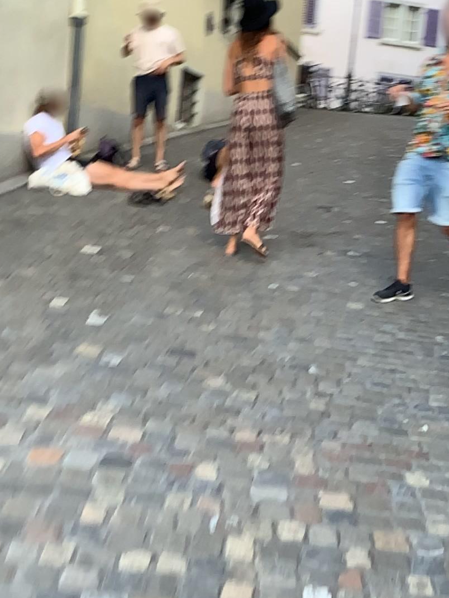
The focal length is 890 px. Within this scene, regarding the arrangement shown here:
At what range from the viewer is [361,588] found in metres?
2.34

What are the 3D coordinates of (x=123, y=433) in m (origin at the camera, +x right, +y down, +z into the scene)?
(-0.35, 0.46, 3.14)

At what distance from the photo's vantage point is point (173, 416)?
3.33 m

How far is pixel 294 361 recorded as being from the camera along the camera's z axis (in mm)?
4062

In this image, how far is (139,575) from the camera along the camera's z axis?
2326mm

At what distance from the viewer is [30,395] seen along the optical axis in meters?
3.41

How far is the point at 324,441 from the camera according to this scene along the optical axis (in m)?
3.22

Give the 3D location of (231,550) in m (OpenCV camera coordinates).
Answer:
(0.02, 0.68, 2.46)

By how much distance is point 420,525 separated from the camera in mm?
2701

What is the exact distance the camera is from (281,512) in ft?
8.80

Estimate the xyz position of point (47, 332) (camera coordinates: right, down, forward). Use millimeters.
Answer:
(-788, 149, 4054)

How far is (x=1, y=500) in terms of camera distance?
2632 millimetres
